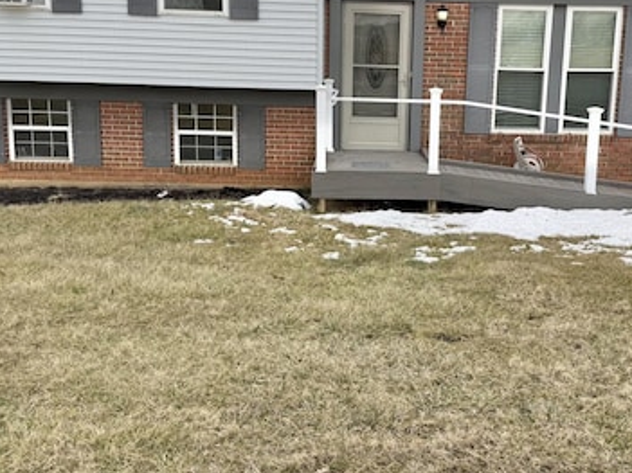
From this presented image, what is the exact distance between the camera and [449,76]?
9.56 meters

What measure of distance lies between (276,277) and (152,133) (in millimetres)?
4701

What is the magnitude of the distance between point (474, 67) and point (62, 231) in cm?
543

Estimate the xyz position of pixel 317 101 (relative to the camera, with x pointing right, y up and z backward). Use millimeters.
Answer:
(28, 1578, -8573)

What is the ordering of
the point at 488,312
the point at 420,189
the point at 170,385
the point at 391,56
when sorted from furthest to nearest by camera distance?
the point at 391,56, the point at 420,189, the point at 488,312, the point at 170,385

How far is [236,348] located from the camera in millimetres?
4312

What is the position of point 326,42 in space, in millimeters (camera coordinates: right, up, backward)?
(149, 2586, -9716)

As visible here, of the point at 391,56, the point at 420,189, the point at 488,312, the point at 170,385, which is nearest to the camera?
the point at 170,385

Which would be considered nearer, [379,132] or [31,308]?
[31,308]

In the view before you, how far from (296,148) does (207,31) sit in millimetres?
1847

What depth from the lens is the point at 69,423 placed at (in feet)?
11.1

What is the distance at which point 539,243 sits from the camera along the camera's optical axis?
272 inches

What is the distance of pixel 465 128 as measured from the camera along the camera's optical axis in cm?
964

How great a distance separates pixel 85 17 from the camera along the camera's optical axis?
9.09 metres

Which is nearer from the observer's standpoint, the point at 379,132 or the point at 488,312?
the point at 488,312

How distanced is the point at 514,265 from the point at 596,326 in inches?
58.7

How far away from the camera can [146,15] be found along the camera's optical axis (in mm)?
9043

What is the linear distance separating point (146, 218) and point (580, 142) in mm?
5697

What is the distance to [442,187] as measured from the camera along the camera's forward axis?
8.29m

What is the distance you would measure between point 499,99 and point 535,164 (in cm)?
101

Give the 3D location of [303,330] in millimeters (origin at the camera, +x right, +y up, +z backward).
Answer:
(-70, -572, -4618)

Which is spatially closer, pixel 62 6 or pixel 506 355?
pixel 506 355

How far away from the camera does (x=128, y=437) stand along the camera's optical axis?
3266 mm
